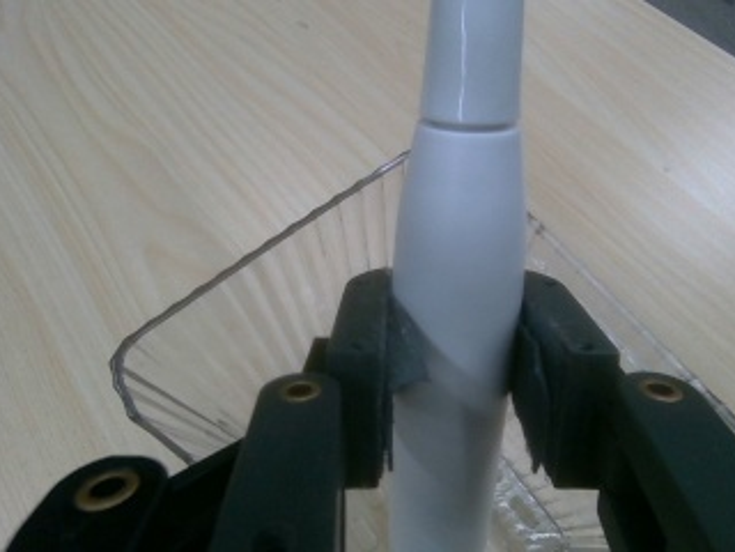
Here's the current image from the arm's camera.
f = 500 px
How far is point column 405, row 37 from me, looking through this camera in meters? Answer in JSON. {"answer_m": 0.316}
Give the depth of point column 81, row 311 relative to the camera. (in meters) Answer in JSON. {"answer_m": 0.228}
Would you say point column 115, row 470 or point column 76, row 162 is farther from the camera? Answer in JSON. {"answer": "point column 76, row 162"}
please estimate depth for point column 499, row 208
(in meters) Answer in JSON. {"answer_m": 0.082}
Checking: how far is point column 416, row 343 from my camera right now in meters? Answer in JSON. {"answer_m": 0.090}
